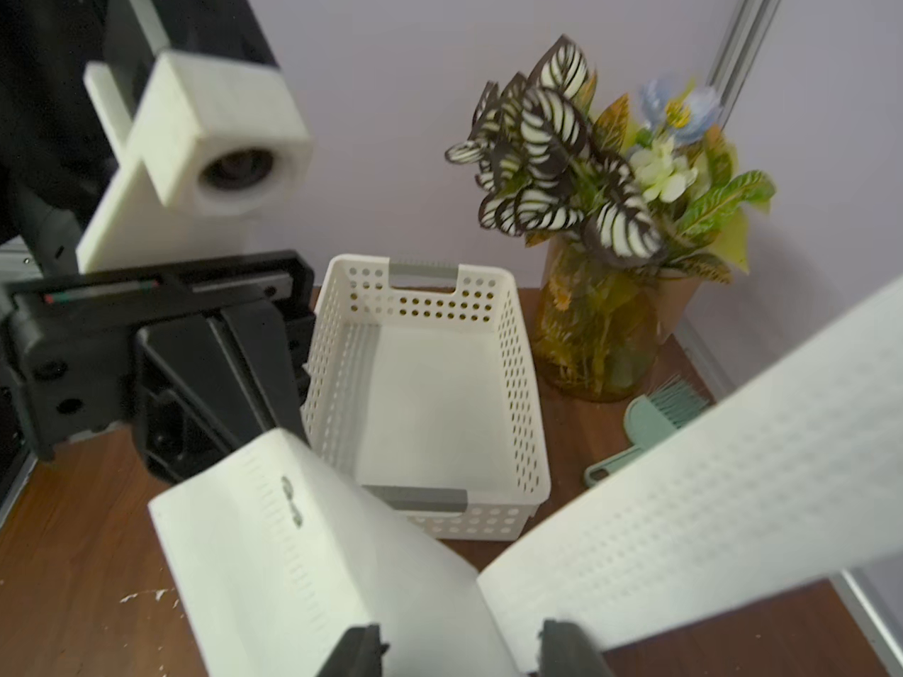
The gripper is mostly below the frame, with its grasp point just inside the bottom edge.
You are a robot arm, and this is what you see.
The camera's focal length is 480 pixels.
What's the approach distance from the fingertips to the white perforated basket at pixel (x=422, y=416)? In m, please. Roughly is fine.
0.39
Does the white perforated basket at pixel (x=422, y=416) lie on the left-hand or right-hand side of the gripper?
left
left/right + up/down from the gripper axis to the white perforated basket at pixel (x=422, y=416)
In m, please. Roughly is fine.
left 0.02, down 0.18
